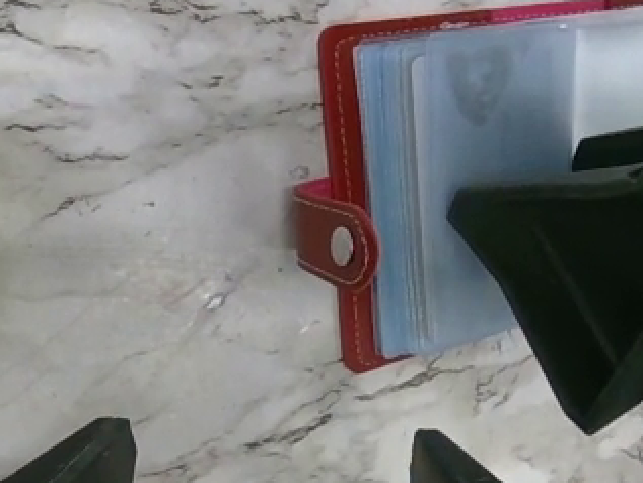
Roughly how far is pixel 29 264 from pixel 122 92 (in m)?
0.049

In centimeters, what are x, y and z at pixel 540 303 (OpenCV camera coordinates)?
(5.9, 1.7, 21.6)

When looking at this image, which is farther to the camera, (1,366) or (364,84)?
(364,84)

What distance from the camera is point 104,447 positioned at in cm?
12.4

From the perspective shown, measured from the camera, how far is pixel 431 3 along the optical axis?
0.798 ft

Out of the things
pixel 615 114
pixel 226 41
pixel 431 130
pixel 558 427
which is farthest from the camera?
pixel 558 427

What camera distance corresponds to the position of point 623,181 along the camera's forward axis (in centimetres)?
17.9

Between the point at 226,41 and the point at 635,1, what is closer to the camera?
the point at 226,41

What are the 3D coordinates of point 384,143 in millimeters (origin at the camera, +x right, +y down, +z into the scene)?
(18, -27, 233)

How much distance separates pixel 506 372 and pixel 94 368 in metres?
0.151

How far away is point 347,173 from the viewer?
23.4 centimetres

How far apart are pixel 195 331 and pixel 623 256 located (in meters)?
0.115

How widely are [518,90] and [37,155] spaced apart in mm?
141

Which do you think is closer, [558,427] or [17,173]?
[17,173]

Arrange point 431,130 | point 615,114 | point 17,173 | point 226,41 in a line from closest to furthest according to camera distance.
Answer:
point 17,173 → point 226,41 → point 431,130 → point 615,114

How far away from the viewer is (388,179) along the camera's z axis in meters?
0.236

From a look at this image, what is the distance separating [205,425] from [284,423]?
0.027 m

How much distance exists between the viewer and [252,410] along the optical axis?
0.240 metres

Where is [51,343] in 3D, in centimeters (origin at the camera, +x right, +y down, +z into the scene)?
(-7.1, 2.7, 20.6)

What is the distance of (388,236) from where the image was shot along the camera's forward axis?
0.240 meters

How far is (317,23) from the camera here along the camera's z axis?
22.7 cm

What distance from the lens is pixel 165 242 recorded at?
0.217 meters

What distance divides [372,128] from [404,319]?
5.9 cm
